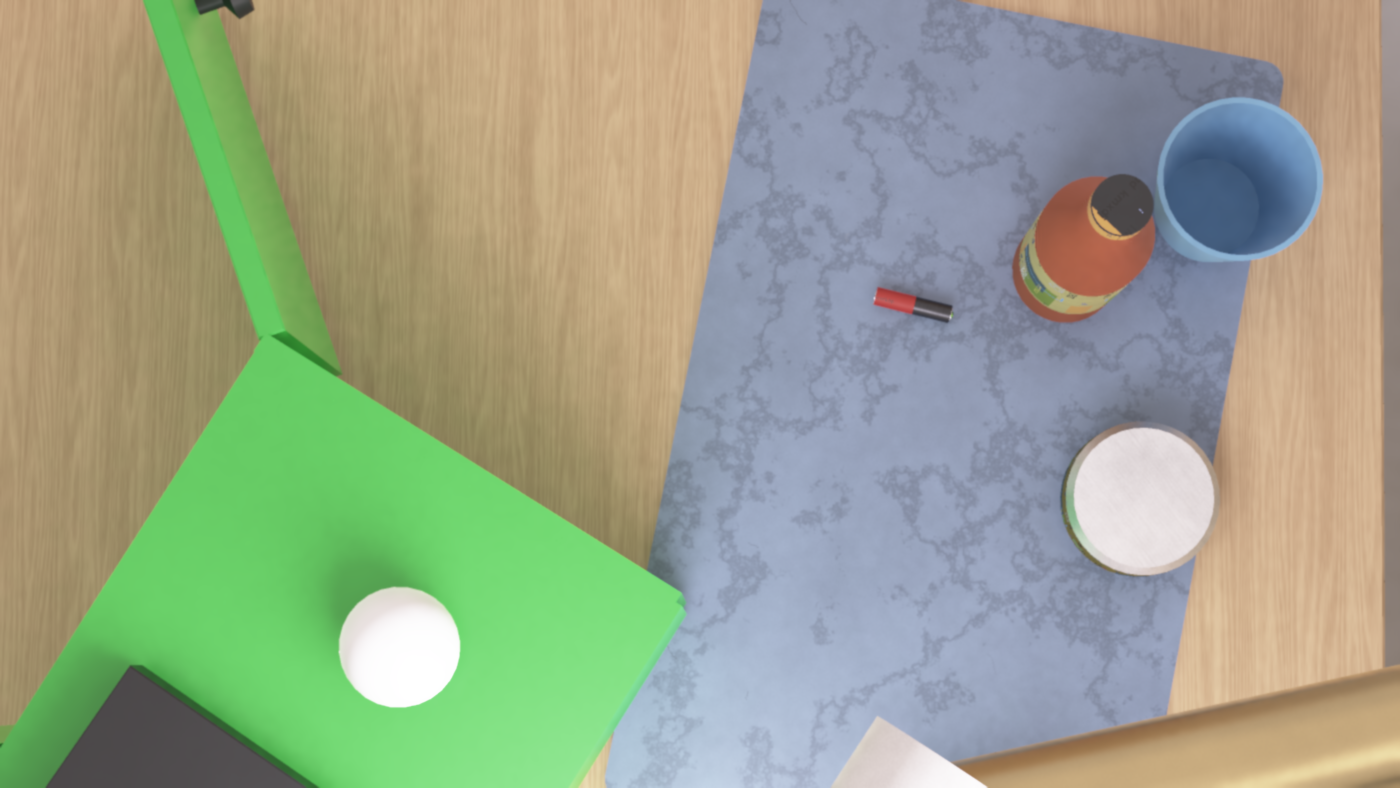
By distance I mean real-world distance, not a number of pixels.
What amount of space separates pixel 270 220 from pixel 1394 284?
1.26 m

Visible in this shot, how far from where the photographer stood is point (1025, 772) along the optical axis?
3.809 feet

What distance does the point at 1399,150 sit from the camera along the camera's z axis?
97.13 inches

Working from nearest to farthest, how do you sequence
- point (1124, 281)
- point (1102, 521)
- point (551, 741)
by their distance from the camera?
point (551, 741), point (1124, 281), point (1102, 521)

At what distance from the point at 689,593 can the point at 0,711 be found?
0.39m

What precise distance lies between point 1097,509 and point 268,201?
1.582 ft

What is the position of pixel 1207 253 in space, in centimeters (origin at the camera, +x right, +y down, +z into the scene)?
(27.0, -7.5, 151.0)

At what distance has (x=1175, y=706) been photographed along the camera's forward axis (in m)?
1.59

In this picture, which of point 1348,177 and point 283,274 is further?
point 1348,177

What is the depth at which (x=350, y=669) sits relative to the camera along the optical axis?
1.33m

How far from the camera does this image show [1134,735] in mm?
1182

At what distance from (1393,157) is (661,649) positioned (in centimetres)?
119.1

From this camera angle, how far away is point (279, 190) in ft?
5.31

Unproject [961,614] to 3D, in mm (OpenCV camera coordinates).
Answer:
(147, 124, 1589)

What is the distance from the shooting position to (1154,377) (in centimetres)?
160.1

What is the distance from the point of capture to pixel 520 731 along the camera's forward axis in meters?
1.37
